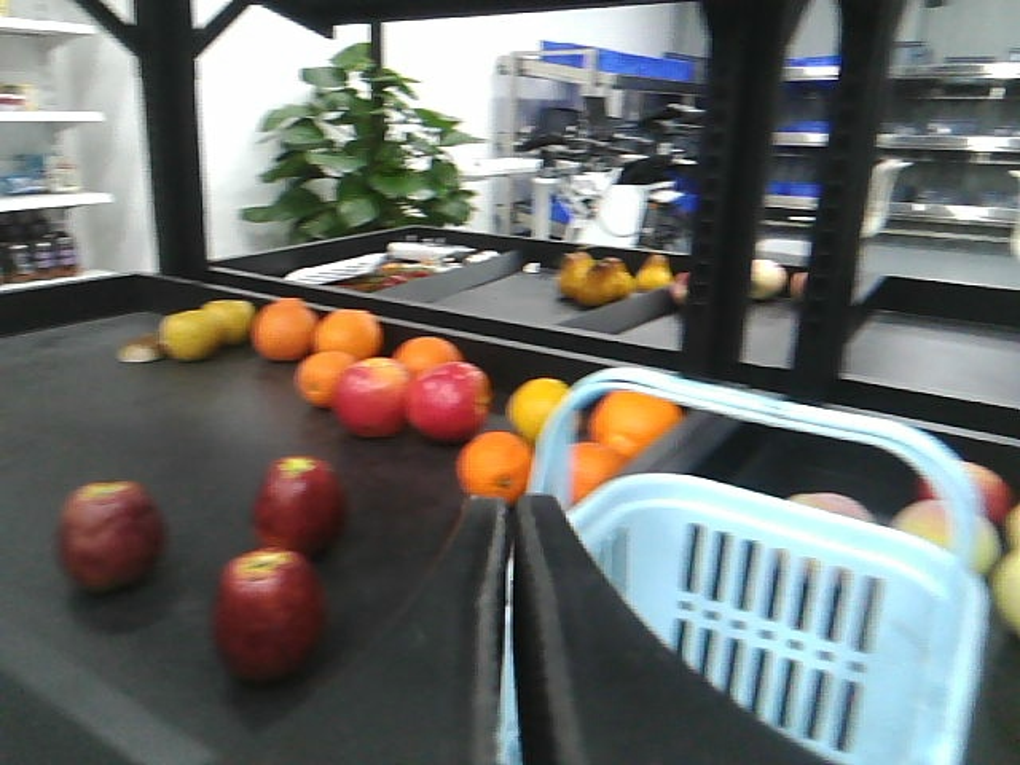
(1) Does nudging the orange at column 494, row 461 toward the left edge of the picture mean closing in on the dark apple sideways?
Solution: Yes
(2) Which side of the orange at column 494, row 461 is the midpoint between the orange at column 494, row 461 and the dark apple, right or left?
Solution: Left
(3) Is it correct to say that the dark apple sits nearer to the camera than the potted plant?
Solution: Yes
